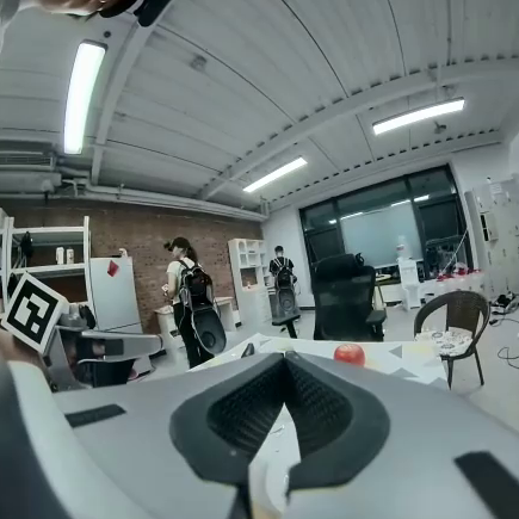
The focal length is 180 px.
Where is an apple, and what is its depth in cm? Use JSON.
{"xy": [348, 352], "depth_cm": 40.0}
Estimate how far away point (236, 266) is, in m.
3.809
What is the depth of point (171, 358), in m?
2.296
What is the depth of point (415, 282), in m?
2.720
